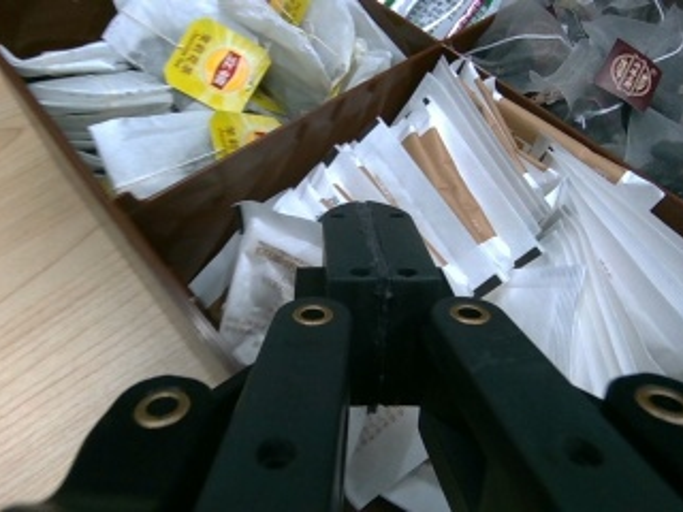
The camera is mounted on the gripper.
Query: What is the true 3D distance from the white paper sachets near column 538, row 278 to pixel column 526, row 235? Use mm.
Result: About 13 mm apart.
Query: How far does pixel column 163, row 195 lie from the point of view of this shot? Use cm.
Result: Approximately 12.1 cm.
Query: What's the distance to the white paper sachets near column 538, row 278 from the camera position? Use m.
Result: I'd say 0.120 m.
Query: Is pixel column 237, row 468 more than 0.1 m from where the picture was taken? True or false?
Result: false
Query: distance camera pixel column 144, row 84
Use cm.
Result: Pixel column 144, row 84 sits about 15.4 cm away.
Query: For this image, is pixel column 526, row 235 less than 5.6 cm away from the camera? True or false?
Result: false
